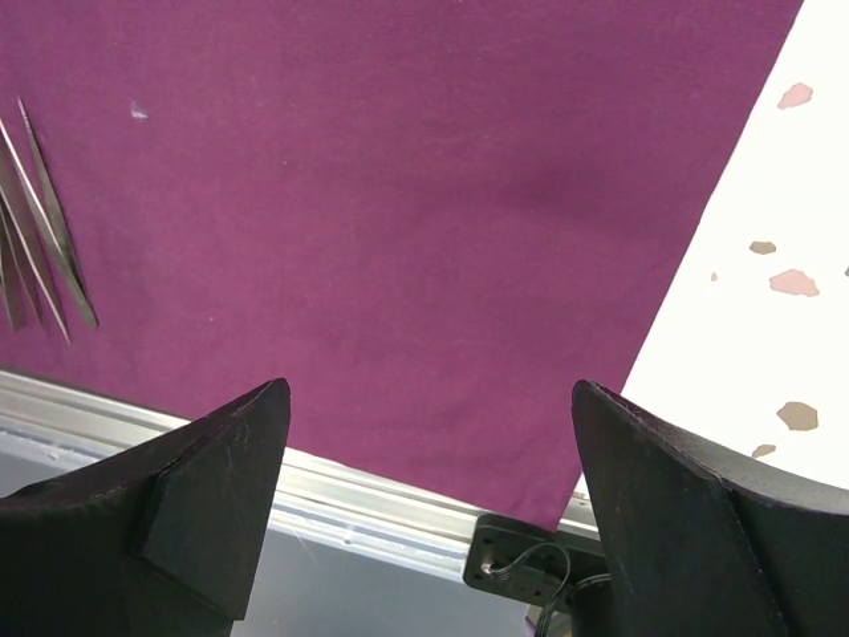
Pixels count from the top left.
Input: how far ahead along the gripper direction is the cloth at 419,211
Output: About 4.2 in.
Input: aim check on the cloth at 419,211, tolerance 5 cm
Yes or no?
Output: Yes.
